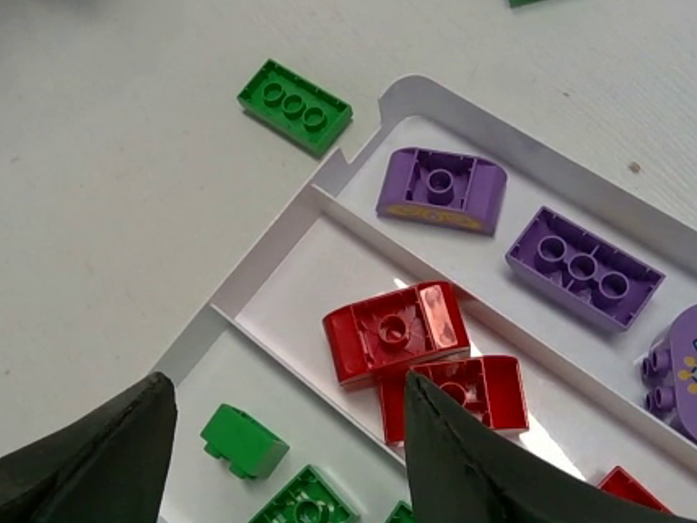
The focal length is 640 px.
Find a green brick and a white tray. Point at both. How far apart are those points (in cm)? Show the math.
Green brick: pixel (293, 106), depth ≈ 37.5 cm
White tray: pixel (251, 351), depth ≈ 34.2 cm
Difference across the image ≈ 14.4 cm
Depth difference = 37.5 − 34.2 = 3.3 cm
Total distance = √(difference across the image² + depth difference²) = √(14.4² + 3.3²) = 14.8 cm
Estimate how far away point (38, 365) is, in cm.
37.4
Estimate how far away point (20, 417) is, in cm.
36.7
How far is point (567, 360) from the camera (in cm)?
28.2
